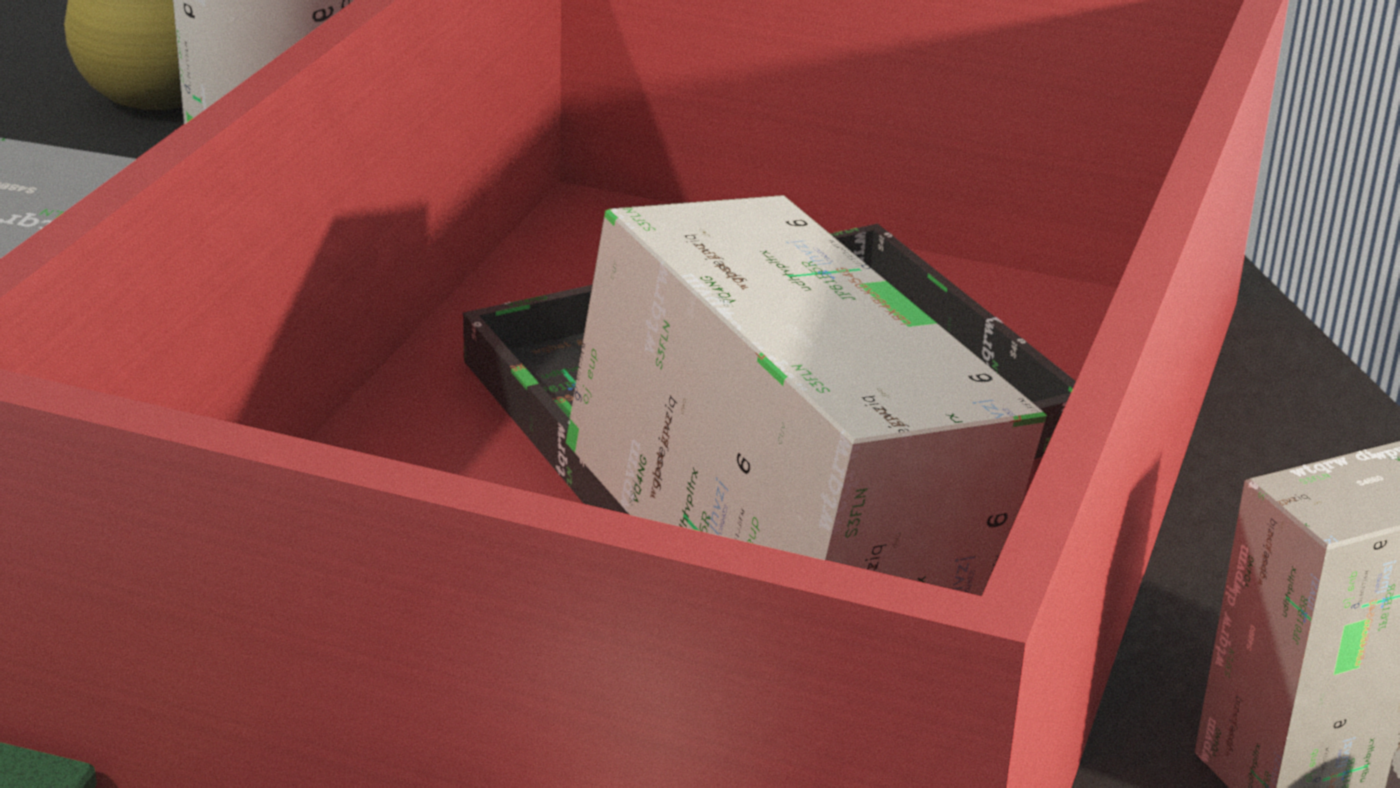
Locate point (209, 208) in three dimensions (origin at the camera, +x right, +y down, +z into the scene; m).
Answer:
(-0.130, -0.049, 0.611)

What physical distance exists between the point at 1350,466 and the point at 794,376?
0.442 ft

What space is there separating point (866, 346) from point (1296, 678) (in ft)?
0.433

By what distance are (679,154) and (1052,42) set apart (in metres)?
0.146

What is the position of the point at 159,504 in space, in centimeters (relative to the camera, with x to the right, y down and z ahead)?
(-11.5, 2.3, 48.9)

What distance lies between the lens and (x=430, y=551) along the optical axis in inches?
18.45

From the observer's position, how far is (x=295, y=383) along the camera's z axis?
26.82 inches

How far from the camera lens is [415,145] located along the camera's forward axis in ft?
2.387

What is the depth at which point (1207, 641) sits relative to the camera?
0.631 meters

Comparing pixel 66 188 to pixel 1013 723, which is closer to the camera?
pixel 1013 723

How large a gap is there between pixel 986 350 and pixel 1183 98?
10.8 centimetres

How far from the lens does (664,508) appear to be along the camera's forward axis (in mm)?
617

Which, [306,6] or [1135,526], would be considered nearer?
[1135,526]

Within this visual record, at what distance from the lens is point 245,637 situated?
49.9cm

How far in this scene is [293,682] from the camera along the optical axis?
501 millimetres

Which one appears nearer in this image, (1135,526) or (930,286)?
(1135,526)

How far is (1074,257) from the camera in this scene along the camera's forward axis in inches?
31.47
